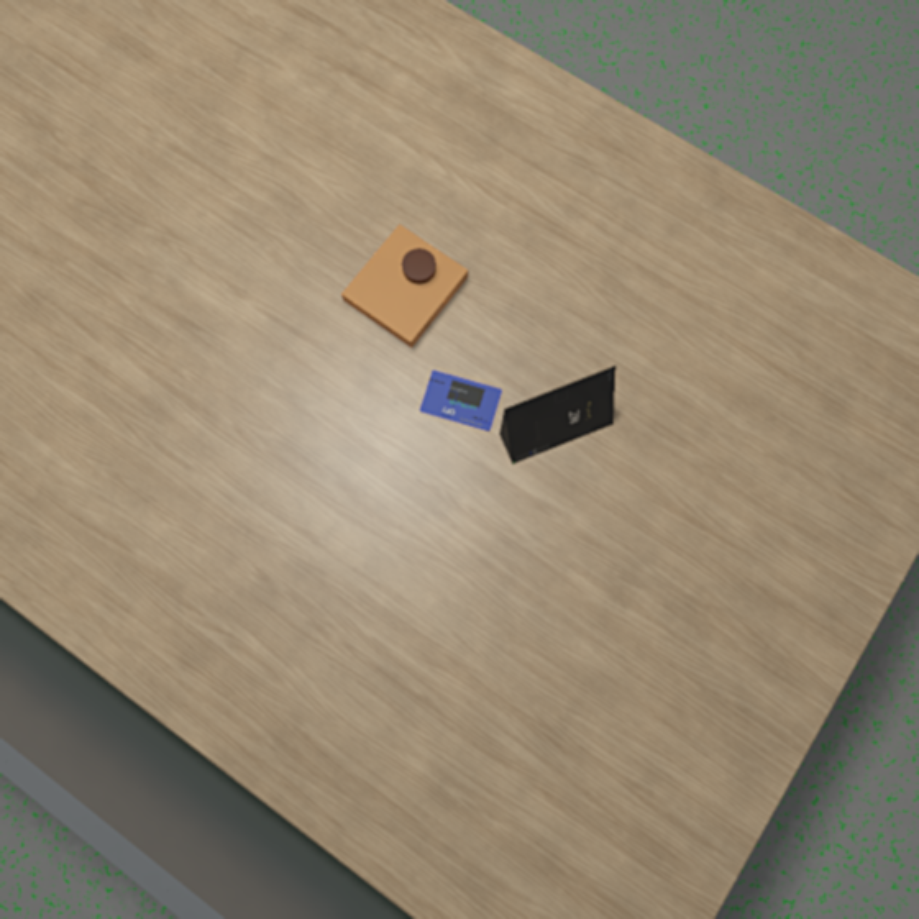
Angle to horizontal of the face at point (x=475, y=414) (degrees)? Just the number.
0
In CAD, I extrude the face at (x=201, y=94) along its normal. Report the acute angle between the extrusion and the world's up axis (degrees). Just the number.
0
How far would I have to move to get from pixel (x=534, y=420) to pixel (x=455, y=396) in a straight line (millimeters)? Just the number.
115
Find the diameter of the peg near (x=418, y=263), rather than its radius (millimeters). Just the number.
41
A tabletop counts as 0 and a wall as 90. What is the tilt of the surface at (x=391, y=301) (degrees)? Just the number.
0
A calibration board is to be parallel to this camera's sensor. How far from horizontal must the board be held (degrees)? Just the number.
14
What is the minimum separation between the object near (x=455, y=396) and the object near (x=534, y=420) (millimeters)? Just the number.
11
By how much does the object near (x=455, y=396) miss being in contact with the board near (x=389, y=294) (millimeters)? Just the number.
38
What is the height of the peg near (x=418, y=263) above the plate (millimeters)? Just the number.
12
